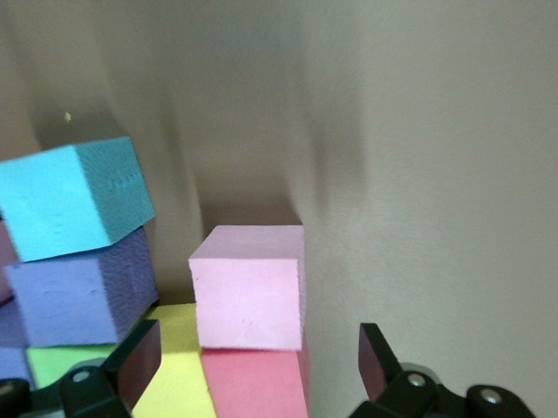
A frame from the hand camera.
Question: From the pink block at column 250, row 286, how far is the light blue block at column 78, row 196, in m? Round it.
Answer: The light blue block at column 78, row 196 lies at a distance from the pink block at column 250, row 286 of about 0.11 m.

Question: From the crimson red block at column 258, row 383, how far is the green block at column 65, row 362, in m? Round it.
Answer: The green block at column 65, row 362 lies at a distance from the crimson red block at column 258, row 383 of about 0.13 m.

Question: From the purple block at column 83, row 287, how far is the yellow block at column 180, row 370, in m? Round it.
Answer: The yellow block at column 180, row 370 lies at a distance from the purple block at column 83, row 287 of about 0.08 m.

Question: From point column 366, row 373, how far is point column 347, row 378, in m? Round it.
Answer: Point column 347, row 378 lies at a distance from point column 366, row 373 of about 0.15 m.

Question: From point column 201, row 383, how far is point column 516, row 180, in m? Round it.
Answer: Point column 516, row 180 lies at a distance from point column 201, row 383 of about 0.24 m.

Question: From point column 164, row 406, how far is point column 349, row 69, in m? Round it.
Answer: Point column 349, row 69 lies at a distance from point column 164, row 406 of about 0.25 m.

